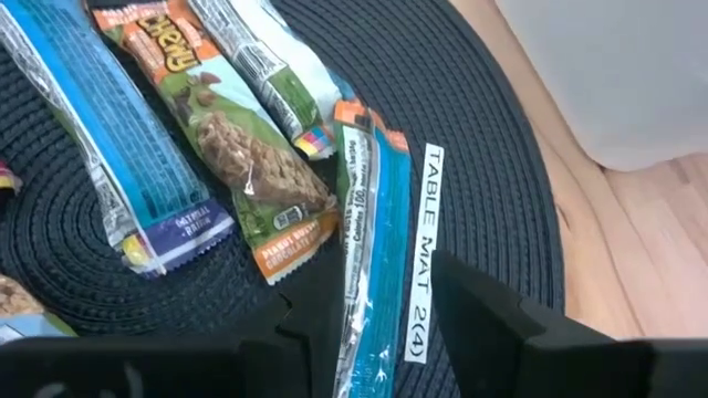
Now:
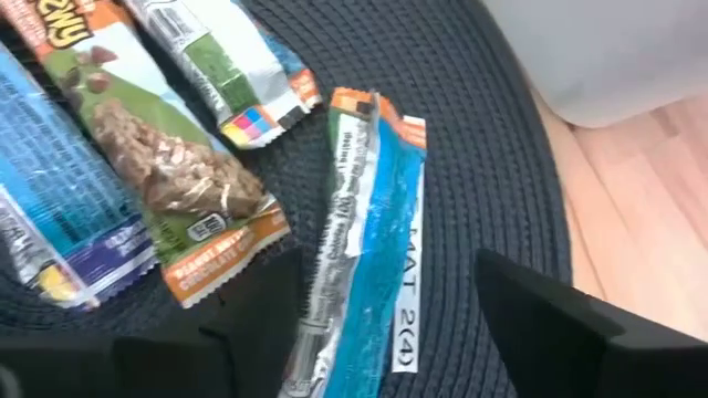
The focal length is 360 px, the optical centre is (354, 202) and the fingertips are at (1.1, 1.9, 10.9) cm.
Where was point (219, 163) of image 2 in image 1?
[298, 166]
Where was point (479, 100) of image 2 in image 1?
[490, 136]
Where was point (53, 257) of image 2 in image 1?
[136, 227]
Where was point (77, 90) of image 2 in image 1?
[188, 103]
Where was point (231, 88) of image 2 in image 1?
[304, 110]
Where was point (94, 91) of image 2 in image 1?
[202, 104]
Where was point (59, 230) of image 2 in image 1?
[144, 206]
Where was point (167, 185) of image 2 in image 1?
[260, 180]
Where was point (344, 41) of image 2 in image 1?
[380, 78]
